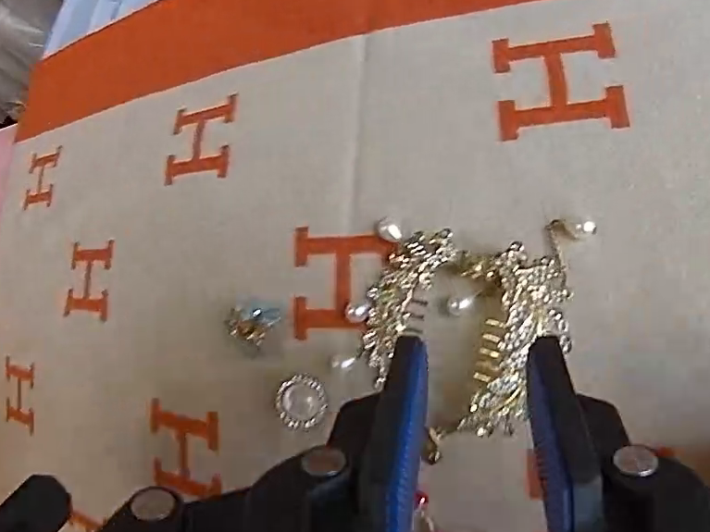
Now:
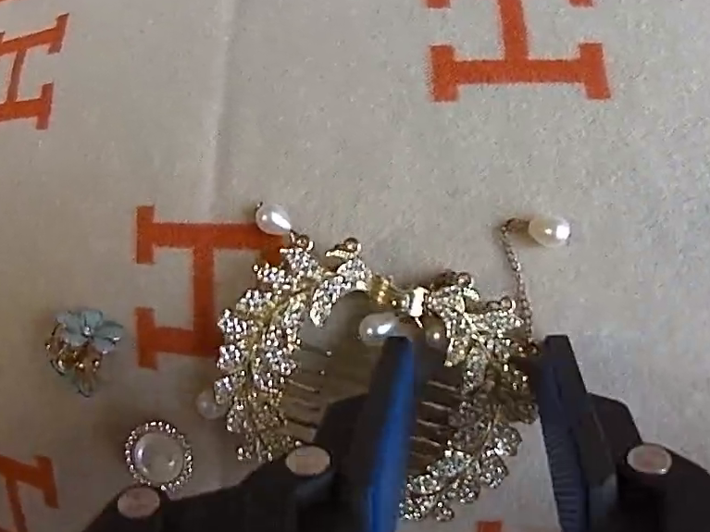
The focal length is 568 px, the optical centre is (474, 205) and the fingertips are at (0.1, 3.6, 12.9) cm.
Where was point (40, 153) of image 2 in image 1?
[221, 194]
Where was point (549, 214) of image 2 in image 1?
[582, 214]
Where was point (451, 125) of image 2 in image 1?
[513, 156]
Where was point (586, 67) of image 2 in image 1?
[611, 104]
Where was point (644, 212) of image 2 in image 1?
[658, 208]
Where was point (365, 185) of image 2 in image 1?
[454, 202]
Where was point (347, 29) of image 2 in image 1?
[439, 93]
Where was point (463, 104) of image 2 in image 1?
[521, 141]
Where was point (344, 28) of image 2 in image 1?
[437, 93]
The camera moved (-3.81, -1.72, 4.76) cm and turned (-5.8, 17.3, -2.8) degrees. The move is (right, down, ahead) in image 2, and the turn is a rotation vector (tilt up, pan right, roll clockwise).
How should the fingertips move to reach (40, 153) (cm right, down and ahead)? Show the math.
Same point in image 1: (221, 194)
Lens distortion: too large to triangulate
Estimated depth ≈ 14.3 cm
Right of the camera ≈ -14.0 cm
Down from the camera ≈ -1.7 cm
From the fingertips = (right, down, depth) − fingertips = (-14.0, -1.7, 14.3) − (0.1, 3.6, 12.9) = (-14.1, -5.3, 1.4) cm
Between the fingers? no
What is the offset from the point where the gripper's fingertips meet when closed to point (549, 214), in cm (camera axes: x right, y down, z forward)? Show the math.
Same point in image 1: (582, 214)
Lens distortion: small
Without the rotation = (582, 214) rotated by (5.8, -17.3, 2.8) degrees = (410, 157)
Parallax in x = 410 − 549 = -139 px
Pixels from centre = 410 − 474 = -64 px
Depth = (focal length × move right − pixels from centre × move ahead) ÷ parallax = (568 × (-3.81) − (-64) × 4.76) ÷ (-139) = (-2164.08 − (-304.64)) ÷ (-139) = -1859.44 ÷ (-139) = 13.4 cm
Right of the camera = (x − centre x) × depth ÷ focal length = (549 − 474) × 13.4 ÷ 568 = 1.8 cm
Down from the camera = (y − centre y) × depth ÷ focal length = (214 − 205) × 13.4 ÷ 568 = 0.2 cm
From the fingertips = (right, down, depth) − fingertips = (1.8, 0.2, 13.4) − (0.1, 3.6, 12.9) = (1.7, -3.4, 0.5) cm
Between the fingers? no
